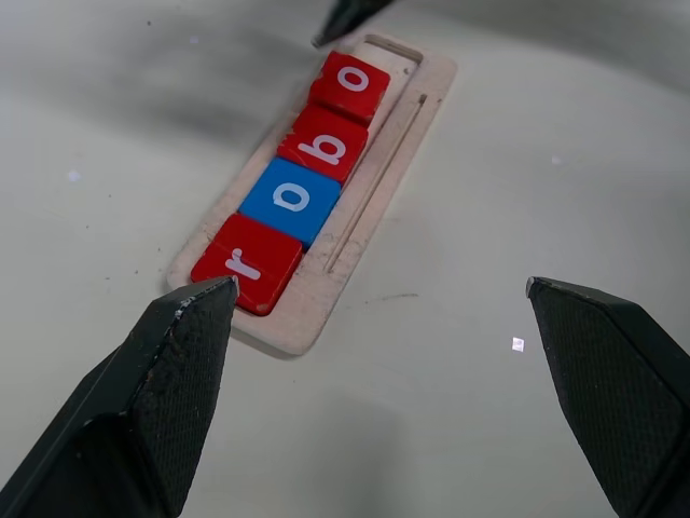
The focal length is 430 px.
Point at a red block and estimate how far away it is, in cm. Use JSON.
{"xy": [246, 262], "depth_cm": 15.3}
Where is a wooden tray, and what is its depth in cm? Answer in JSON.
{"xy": [372, 178], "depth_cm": 18.0}
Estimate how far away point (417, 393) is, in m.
0.145
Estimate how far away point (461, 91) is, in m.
0.209
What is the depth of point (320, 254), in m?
0.163
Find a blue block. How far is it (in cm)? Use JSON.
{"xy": [290, 199], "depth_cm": 16.6}
